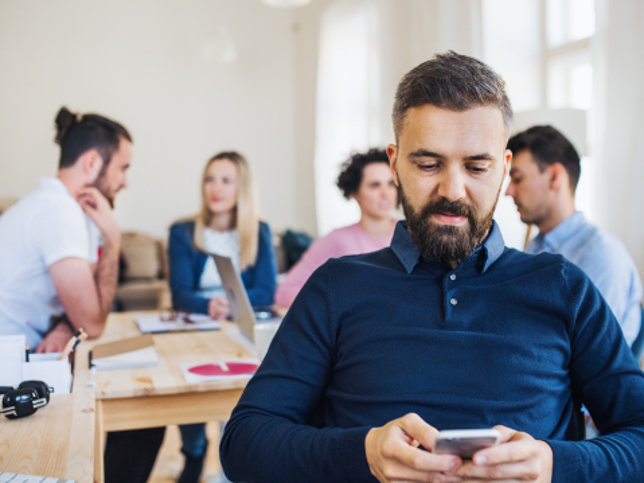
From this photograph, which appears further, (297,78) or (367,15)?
(297,78)

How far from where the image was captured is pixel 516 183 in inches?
84.7

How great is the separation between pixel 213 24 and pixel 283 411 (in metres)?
6.23

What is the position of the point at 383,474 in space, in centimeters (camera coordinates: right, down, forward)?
(9, 34, 86)

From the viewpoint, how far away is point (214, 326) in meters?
2.29

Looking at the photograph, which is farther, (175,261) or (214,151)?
(214,151)

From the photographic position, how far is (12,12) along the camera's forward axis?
19.9 feet

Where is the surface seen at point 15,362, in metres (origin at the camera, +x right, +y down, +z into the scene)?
(-0.71, 0.28, 1.40)

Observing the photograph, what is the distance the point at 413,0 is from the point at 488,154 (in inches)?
131

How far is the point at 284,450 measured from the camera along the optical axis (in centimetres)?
100

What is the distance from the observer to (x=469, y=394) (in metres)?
1.03

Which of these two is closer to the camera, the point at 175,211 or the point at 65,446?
the point at 65,446

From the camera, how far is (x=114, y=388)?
1.50 m

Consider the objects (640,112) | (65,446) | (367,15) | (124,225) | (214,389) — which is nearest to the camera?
(65,446)

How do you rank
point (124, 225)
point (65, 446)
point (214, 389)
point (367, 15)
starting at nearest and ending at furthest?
point (65, 446)
point (214, 389)
point (367, 15)
point (124, 225)

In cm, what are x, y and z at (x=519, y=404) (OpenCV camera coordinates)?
(34, 28, 103)

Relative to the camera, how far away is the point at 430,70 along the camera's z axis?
1.15 m

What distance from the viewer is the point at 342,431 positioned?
0.98 metres

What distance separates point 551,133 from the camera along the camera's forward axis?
211 centimetres

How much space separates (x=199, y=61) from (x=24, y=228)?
5065mm

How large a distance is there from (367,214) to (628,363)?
1632mm

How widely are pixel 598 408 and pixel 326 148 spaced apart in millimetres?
4925

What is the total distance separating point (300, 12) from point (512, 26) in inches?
146
